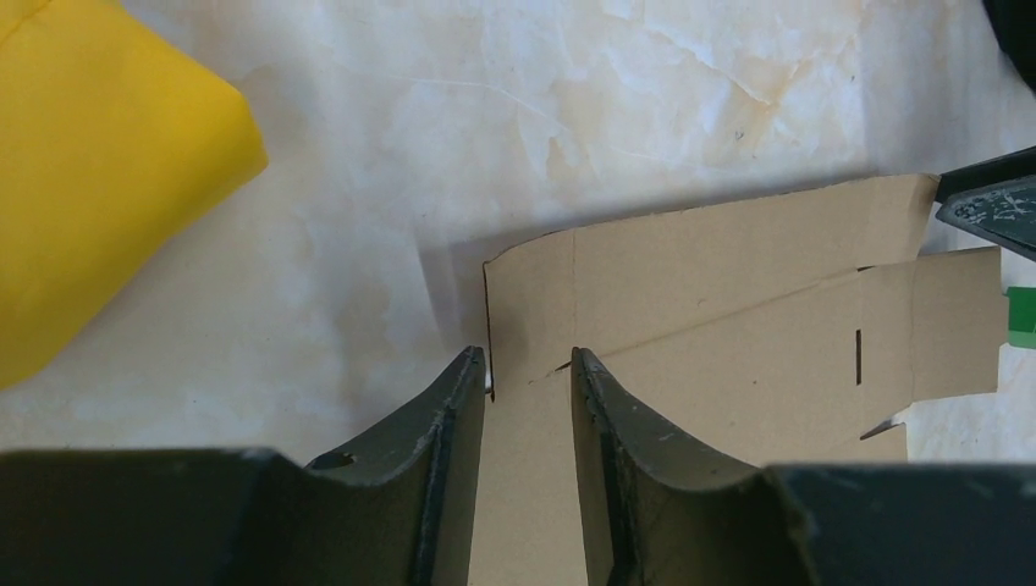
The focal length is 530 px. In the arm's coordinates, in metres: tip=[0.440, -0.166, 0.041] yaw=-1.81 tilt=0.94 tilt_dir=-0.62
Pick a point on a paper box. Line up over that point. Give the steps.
Paper box: at (764, 311)
Going straight down, the gripper lands at: (498, 352)
Error right in the image ≈ 0.130 m
Error up in the image ≈ 0.010 m
Image right, in the arm's axes = (cos(yaw), sin(yaw)) = (cos(-1.81), sin(-1.81)) = (-0.237, -0.972)
Image up, in the arm's axes = (-sin(yaw), cos(yaw)) = (0.972, -0.237)
Move = error right × image right + error up × image up = 0.130 × (-0.237, -0.972) + 0.010 × (0.972, -0.237) = (-0.021, -0.129) m
Goal = tip + move = (0.440, -0.166) + (-0.021, -0.129) = (0.419, -0.295) m
Length of the move = √((-0.021)² + (-0.129)²) = 0.131 m
Lined up before moving (within 0.02 m)? 0.131 ≥ 0.02, so no
